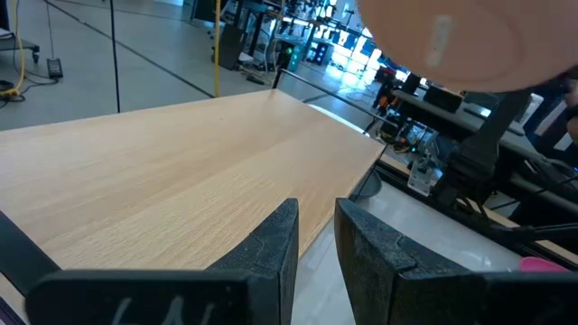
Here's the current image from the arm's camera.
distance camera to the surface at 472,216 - 0.646 m
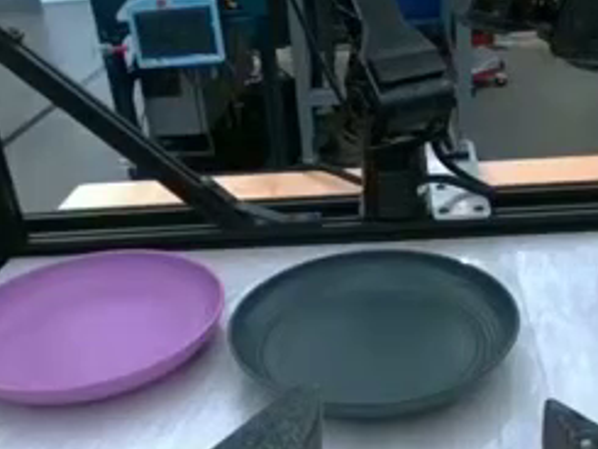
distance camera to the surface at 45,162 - 3.350 m
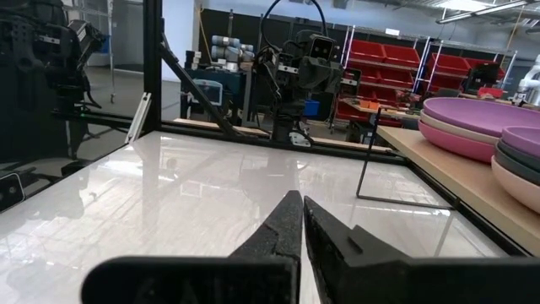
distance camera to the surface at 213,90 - 2.568 m
